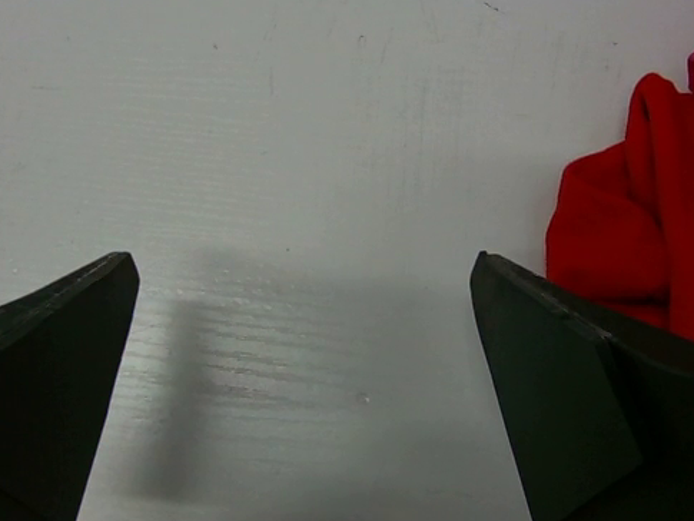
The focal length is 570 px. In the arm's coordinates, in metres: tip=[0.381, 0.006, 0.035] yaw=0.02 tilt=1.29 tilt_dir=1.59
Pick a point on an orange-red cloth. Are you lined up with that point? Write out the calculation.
Orange-red cloth: pixel (654, 232)
Where the gripper would land if lowered vertically: (301, 297)
Gap right in the picture ~ 0.101 m
Gap up in the picture ~ 0.012 m
Picture right, in the arm's axes = (cos(yaw), sin(yaw)) = (cos(0.02), sin(0.02)) = (1.000, 0.020)
Picture up, in the arm's axes = (-sin(yaw), cos(yaw)) = (-0.020, 1.000)
Move = gap right * picture right + gap up * picture up = 0.101 * (1.000, 0.020) + 0.012 * (-0.020, 1.000) = (0.101, 0.014) m
Goal = tip + move = (0.381, 0.006) + (0.101, 0.014) = (0.482, 0.020) m
Distance to move = sqrt(0.101**2 + 0.014**2) = 0.102 m
Lined up (within 0.02 m)? 0.102 >= 0.02, so no
